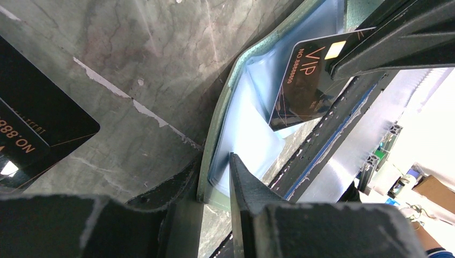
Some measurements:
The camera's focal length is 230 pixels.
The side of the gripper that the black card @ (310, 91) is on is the right.
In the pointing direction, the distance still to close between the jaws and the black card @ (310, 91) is 34 millimetres.
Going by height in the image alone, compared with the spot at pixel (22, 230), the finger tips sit higher.
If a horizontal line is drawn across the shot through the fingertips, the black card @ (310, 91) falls above it.
